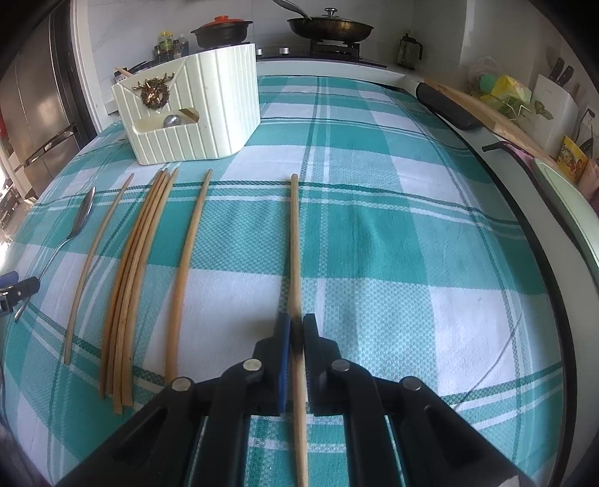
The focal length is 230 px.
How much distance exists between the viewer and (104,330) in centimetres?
11.7

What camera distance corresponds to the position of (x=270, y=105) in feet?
1.130

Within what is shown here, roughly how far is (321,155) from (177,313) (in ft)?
0.683

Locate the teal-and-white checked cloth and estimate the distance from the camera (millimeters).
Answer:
(374, 244), 161 millimeters

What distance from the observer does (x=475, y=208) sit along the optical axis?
19.1 cm

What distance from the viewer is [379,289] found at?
0.459 feet

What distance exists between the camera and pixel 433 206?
0.188m

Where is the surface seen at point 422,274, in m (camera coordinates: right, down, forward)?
(0.091, 0.011, 0.147)

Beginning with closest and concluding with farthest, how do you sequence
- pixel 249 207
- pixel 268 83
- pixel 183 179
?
pixel 249 207 < pixel 183 179 < pixel 268 83

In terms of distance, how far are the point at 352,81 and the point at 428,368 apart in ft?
2.209

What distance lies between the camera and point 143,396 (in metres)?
0.098

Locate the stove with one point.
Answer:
(330, 51)

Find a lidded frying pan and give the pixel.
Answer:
[331, 27]

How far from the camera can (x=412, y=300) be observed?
13.5cm

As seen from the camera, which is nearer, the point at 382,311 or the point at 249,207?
the point at 382,311

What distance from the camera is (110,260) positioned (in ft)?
0.504

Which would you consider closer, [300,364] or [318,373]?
[318,373]

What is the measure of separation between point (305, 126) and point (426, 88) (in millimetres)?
369

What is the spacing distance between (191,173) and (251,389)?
0.228 metres

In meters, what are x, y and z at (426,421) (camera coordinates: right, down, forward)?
(0.037, 0.046, 0.045)
